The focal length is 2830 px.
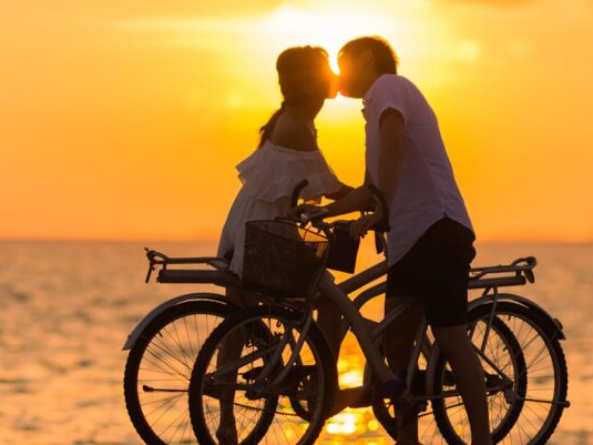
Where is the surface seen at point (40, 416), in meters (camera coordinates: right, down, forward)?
(-5.64, 4.27, 62.28)

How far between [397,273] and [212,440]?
4.17 feet

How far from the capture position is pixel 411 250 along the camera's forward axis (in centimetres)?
1371

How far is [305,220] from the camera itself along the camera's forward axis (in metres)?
13.6

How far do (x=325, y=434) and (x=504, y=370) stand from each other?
37.9 m

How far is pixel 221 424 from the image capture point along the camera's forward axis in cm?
1426

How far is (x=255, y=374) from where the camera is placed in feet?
46.4

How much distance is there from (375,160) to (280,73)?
0.90m

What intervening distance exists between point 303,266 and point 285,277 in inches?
4.8

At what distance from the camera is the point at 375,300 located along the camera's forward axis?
1615 centimetres

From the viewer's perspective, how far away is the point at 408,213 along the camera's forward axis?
44.7 feet

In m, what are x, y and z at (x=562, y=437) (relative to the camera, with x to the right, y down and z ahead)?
(5.51, 4.45, 58.67)

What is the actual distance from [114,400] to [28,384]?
932cm

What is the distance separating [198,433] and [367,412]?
4454 cm

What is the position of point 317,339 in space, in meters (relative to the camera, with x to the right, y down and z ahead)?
(0.10, 0.58, 14.03)

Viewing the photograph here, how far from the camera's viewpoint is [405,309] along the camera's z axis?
1441 cm

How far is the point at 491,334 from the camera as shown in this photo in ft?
49.5

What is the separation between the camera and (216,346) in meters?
13.5
